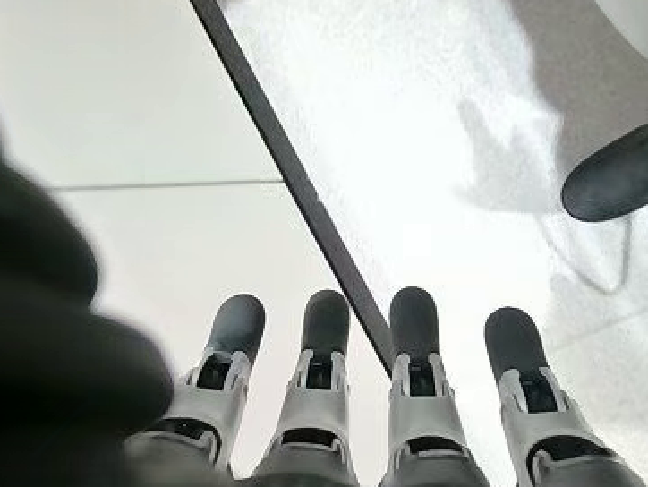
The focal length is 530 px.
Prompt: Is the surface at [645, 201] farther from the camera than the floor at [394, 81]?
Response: No

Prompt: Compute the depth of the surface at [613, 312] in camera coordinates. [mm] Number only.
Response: 515

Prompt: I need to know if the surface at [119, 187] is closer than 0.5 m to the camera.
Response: Yes

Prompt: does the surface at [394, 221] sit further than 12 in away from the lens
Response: Yes

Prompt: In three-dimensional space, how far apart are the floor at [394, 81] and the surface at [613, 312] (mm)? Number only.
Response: 328

